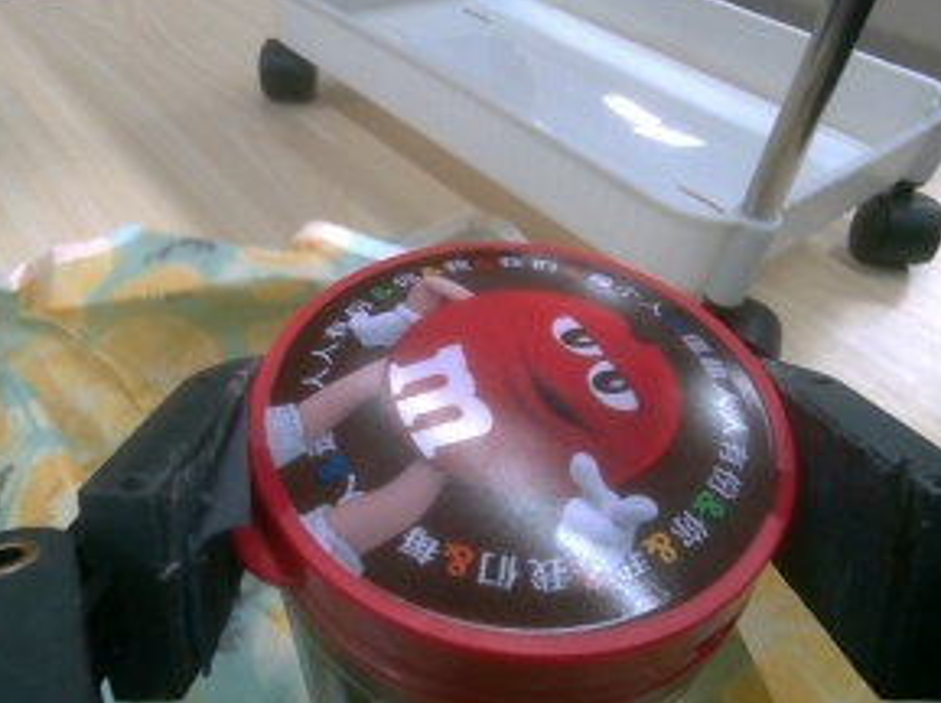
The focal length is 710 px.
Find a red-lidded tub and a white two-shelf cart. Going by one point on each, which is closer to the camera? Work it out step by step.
Red-lidded tub: pixel (522, 457), depth ≈ 7.8 cm
White two-shelf cart: pixel (695, 128), depth ≈ 37.4 cm
Comparison: 7.8 < 37.4
Closer to the camera: red-lidded tub
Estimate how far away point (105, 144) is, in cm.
38.8
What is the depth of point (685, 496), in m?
0.075
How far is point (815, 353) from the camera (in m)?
0.308
